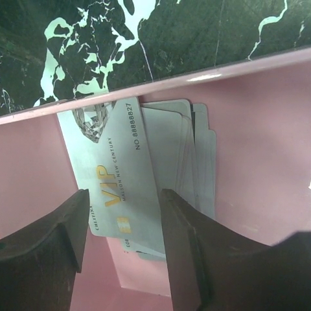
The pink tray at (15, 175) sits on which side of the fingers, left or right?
left

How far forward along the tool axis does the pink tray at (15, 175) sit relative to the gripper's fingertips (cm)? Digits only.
1.4

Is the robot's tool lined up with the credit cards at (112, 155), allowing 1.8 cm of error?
yep

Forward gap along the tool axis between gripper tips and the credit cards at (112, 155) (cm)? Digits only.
3.1

